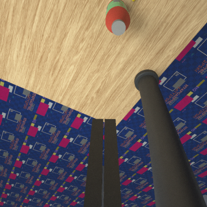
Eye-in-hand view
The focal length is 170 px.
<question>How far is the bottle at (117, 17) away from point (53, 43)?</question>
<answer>About 0.9 feet.</answer>
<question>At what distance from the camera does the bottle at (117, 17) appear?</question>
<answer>About 1.3 feet.</answer>
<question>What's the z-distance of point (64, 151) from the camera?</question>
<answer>About 7.3 feet.</answer>
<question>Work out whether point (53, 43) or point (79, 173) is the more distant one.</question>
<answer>Point (79, 173).</answer>
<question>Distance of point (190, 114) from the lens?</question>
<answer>About 5.8 feet.</answer>
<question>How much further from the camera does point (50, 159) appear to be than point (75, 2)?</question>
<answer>About 6.1 feet.</answer>
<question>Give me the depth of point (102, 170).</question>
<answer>About 7.7 feet.</answer>
